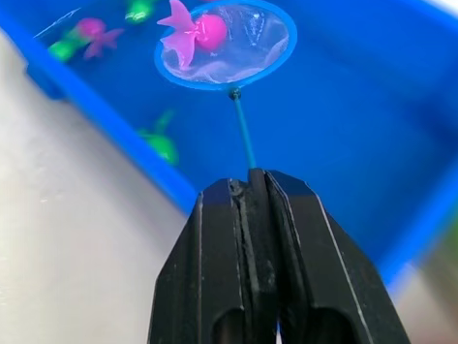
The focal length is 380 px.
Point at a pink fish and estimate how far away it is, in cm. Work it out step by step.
Location: (207, 32)
Opposite edges: (164, 45), (207, 14)
Apparent span = √((207 - 164)² + (45 - 14)²) = 53 px
Real span ≈ 2.9 cm
Depth = focal length · real span / apparent span = 380 · 2.9 / 53 = 20.8 cm
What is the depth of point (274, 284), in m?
0.062
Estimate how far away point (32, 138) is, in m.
0.286
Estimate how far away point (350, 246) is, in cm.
6.5
